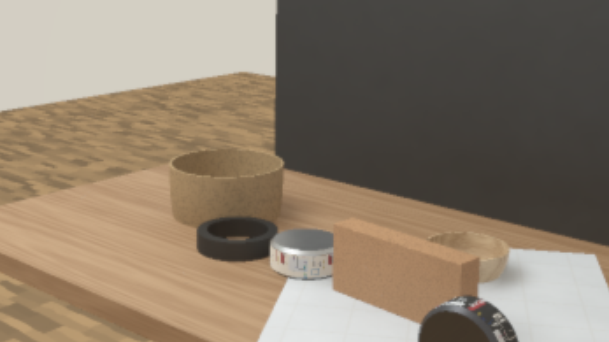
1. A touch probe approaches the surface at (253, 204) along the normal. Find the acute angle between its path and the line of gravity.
around 87 deg
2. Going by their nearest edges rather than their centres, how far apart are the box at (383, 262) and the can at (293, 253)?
around 24 mm
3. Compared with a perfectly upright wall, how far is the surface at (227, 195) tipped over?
around 1 deg
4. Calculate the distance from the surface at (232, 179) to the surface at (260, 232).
around 78 mm
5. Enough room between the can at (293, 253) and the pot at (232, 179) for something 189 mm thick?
no
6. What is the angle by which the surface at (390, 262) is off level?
around 90 deg
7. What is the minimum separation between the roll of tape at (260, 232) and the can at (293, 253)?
around 16 mm
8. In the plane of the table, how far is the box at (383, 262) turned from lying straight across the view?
around 45 deg
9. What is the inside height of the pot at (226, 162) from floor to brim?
around 70 mm
